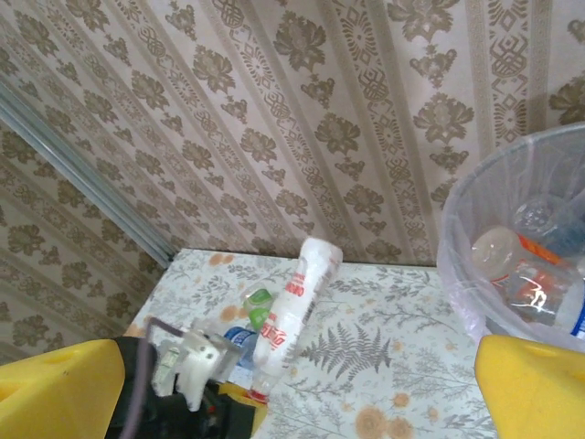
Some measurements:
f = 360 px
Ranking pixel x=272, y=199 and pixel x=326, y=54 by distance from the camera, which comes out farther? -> pixel x=272, y=199
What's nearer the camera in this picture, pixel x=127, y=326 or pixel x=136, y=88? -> Pixel x=136, y=88 is closer to the camera.
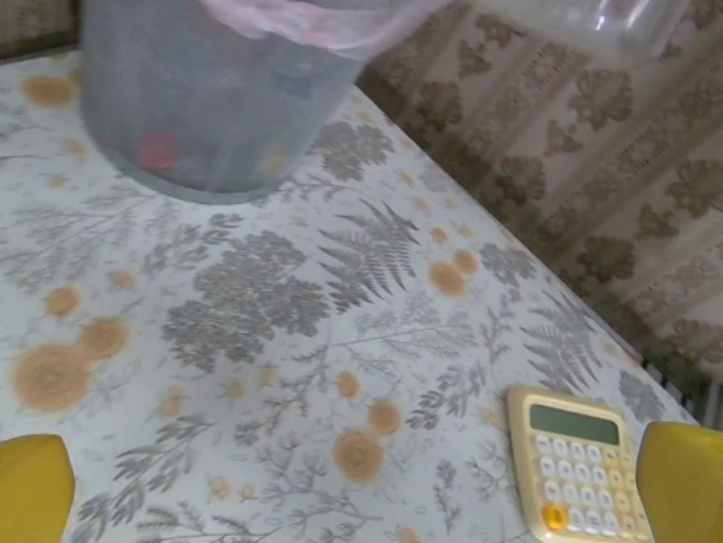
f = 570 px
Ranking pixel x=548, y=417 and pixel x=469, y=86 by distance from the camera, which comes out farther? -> pixel x=469, y=86
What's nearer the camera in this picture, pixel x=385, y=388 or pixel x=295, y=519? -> Pixel x=295, y=519 is closer to the camera.
